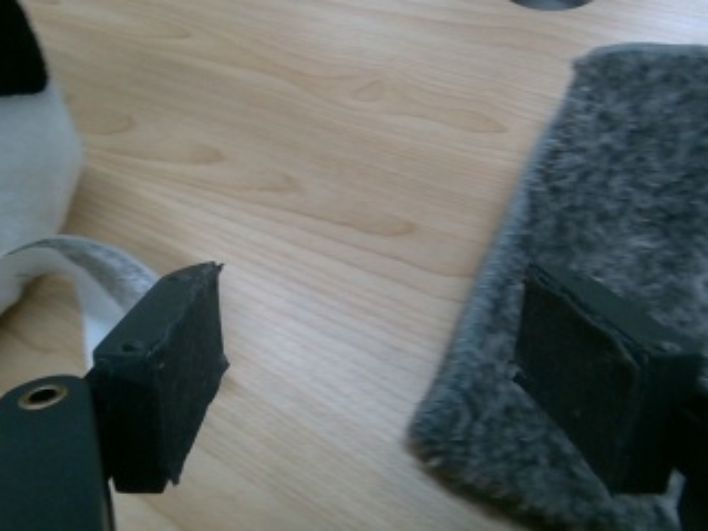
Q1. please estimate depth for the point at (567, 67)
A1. 20.4 centimetres

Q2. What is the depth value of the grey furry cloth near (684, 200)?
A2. 14.4 centimetres

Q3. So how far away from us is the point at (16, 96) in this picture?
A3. 14.0 centimetres

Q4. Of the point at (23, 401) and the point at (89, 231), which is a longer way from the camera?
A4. The point at (89, 231)

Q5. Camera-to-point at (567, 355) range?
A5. 7.9 centimetres

